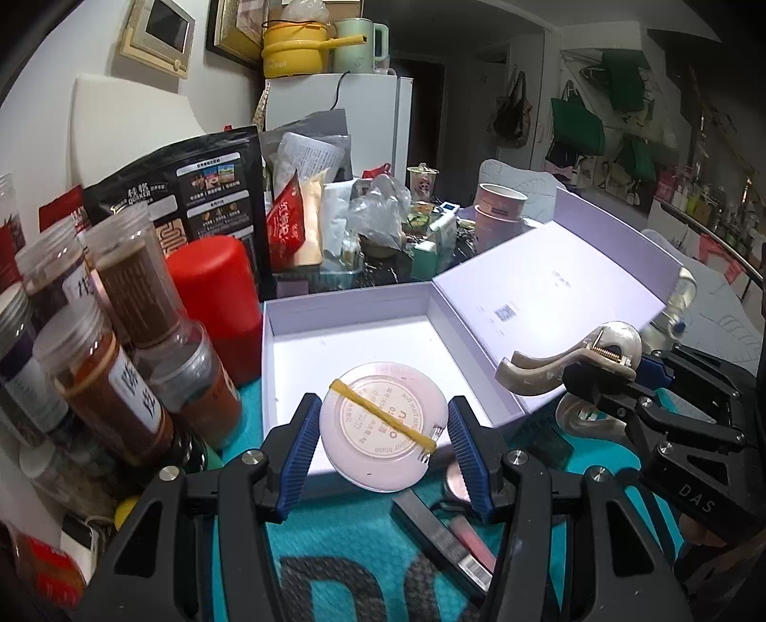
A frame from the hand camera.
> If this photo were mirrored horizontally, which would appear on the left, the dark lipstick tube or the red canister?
The dark lipstick tube
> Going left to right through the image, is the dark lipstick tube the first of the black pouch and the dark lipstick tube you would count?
No
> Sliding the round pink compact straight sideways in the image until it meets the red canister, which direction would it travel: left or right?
Left
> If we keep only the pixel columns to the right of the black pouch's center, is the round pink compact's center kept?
Yes
